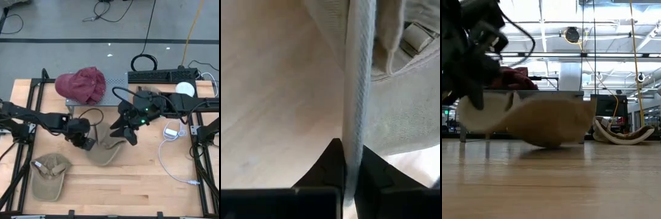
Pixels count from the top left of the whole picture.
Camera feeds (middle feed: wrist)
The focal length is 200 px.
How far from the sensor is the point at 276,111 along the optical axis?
5.78 inches

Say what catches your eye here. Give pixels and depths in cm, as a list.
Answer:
- tan hat [351, 146]: 8.0 cm

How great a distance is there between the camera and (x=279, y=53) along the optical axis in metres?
0.138

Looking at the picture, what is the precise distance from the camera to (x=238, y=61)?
0.407 feet

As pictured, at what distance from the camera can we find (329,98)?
0.171m

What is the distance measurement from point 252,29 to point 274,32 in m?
0.014

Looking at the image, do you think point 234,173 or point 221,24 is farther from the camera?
point 234,173

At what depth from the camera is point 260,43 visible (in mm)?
129

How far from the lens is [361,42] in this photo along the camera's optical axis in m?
0.071

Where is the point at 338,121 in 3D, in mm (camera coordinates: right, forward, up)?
(8, 185, -12)

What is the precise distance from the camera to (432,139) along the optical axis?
162 mm

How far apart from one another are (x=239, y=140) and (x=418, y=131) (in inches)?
5.39

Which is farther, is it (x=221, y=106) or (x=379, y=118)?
(x=379, y=118)

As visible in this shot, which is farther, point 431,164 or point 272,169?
point 431,164

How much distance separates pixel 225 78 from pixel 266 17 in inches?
1.87

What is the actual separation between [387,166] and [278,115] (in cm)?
9.8

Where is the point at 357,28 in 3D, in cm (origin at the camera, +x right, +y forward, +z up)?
(1.0, 7.0, 2.8)

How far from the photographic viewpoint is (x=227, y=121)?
128 millimetres
